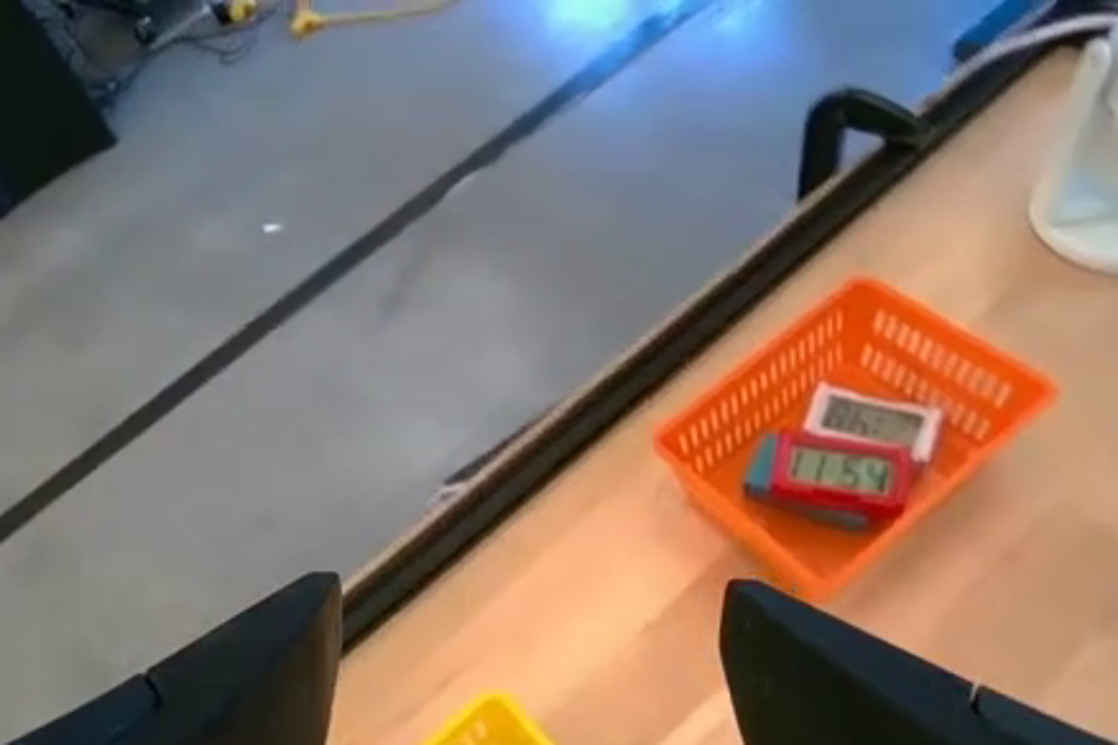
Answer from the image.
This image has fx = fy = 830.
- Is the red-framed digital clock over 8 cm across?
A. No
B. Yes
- A
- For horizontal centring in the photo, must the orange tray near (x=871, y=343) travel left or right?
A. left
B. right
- A
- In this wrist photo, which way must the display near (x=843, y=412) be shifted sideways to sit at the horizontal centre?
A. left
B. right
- A
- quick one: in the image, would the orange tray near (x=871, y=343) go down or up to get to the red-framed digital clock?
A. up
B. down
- B
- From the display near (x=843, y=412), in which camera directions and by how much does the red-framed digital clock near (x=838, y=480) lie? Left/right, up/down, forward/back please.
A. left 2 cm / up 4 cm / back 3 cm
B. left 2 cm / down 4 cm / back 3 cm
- B
